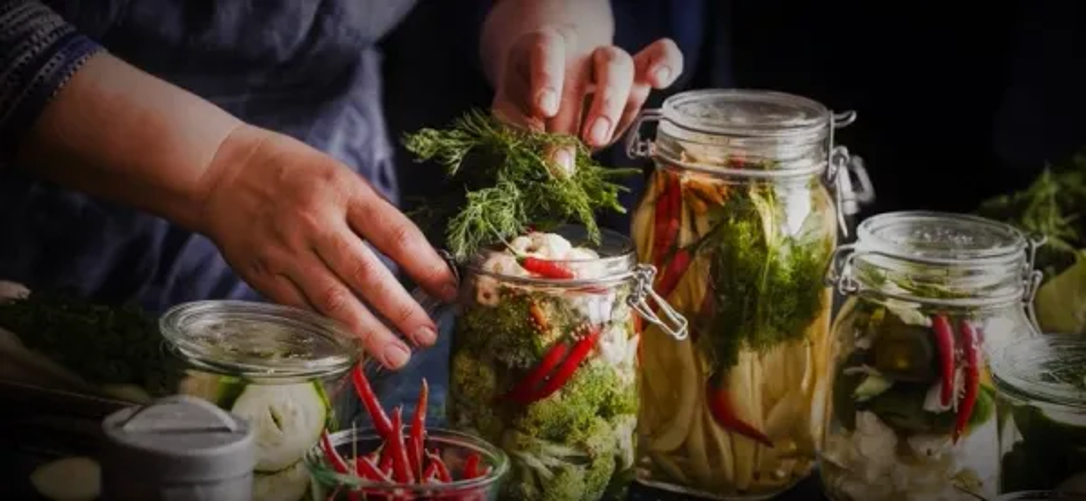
Let's figure out how wide the cucumber slice at [281, 422] is.
=> 0.05 meters
How far back from the lens is the red chili pepper at [969, 377]?
=> 1.50 meters
How long is the glass lid at [259, 339] in actual size?
=> 0.11 meters
How long do you think the red chili pepper at [969, 377] is?
=> 0.07 meters
What's the span of the metal shaker cap at [178, 442] along its longest direction?
=> 0.07 meters
What is the direct line distance between the fresh dill sprig at [509, 183] and the red chili pepper at [969, 377]?
=> 0.29 meters
